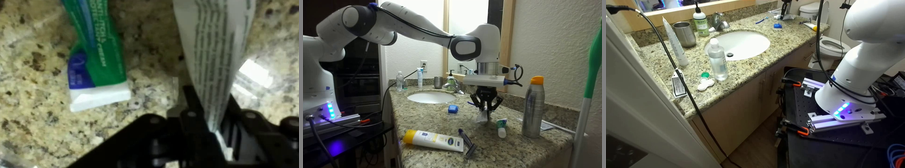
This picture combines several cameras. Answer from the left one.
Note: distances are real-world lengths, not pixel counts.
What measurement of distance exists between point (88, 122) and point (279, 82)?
0.436 feet

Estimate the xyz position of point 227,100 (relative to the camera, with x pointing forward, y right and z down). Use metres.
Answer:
(0.141, 0.043, 0.009)

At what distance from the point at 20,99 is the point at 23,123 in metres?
0.019

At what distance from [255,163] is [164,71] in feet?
0.282

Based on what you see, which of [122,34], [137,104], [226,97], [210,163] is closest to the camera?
[210,163]

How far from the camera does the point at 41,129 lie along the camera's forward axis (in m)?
0.193

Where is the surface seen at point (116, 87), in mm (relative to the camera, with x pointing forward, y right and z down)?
(158, -20, 2)

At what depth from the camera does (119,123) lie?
18.7 cm

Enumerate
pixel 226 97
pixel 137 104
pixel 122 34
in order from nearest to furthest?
1. pixel 226 97
2. pixel 122 34
3. pixel 137 104

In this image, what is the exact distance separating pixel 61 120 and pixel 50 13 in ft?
0.247

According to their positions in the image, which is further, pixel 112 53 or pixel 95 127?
pixel 95 127

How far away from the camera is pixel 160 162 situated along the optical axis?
0.123m

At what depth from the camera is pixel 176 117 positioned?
0.135 m

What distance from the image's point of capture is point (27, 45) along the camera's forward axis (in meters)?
0.166

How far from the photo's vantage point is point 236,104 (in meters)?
0.140

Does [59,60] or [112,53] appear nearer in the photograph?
[112,53]

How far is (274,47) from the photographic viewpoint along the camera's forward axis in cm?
15.7

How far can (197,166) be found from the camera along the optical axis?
0.276 ft

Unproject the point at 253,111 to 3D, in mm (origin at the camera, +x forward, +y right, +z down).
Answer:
(128, 52, 14)

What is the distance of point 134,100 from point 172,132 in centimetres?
6.2

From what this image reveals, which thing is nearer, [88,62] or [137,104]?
[88,62]

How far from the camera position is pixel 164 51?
162 millimetres
